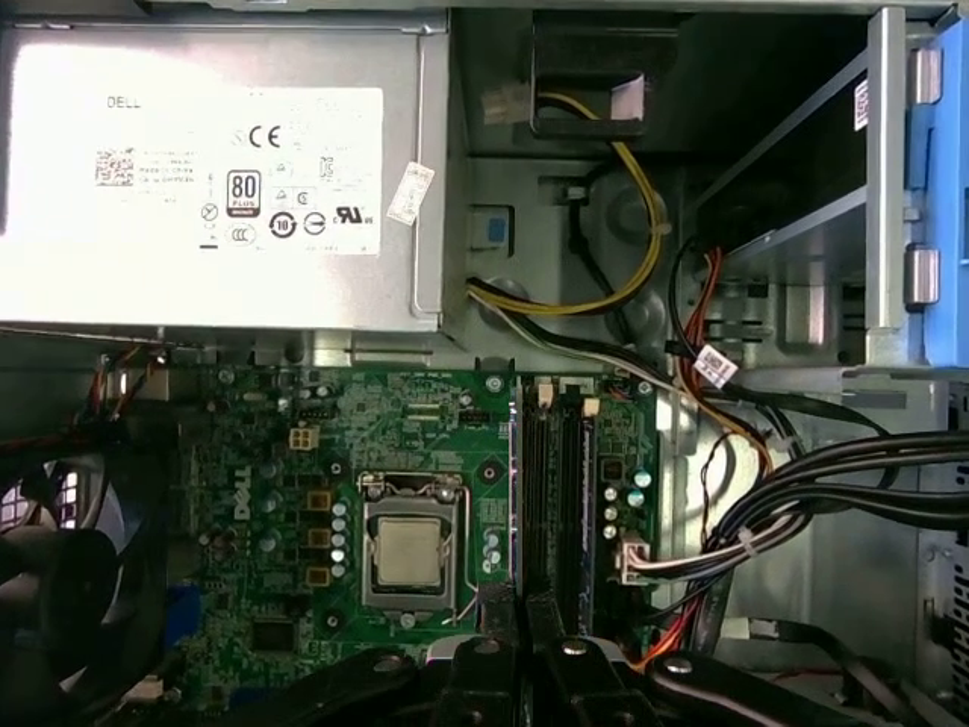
The CPU socket is approximately 4.5cm in width.
The vector from the motherboard near (355,499) to the CPU socket near (412,515) has a length of 2.9cm.
The estimate for the length of the CPU socket is 6.6cm.
